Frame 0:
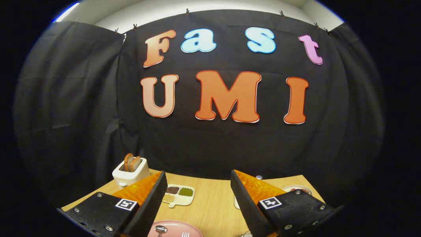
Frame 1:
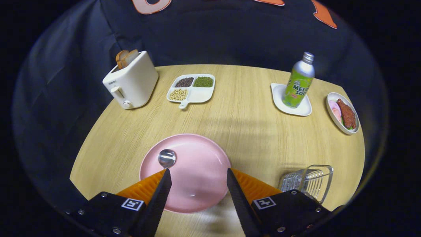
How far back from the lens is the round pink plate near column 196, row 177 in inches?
Roughly 9.9 in.
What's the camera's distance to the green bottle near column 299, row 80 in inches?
Around 10.1 in.
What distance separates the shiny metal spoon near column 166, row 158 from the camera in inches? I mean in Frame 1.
The camera is 10.8 in from the shiny metal spoon near column 166, row 158.
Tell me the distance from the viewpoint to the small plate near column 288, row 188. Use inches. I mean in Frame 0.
Looks like 18.2 in.
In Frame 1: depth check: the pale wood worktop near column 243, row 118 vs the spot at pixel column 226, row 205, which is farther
The pale wood worktop near column 243, row 118 is the farther one.
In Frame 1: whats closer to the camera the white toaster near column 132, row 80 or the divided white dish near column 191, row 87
The white toaster, it seems.
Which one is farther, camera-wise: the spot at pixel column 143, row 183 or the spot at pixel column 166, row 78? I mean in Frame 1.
The spot at pixel column 166, row 78 lies farther out.
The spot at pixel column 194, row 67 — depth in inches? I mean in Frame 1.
22.1 in.
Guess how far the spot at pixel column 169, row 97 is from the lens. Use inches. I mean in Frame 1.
I'd say 16.4 in.
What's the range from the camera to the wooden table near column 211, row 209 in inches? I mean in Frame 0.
Roughly 16.4 in from the viewpoint.
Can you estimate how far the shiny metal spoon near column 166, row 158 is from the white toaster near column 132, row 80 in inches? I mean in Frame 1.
roughly 11.2 in
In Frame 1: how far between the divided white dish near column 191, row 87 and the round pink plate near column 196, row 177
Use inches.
Close to 12.8 in.
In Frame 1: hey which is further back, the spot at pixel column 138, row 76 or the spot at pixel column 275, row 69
Farther: the spot at pixel column 275, row 69
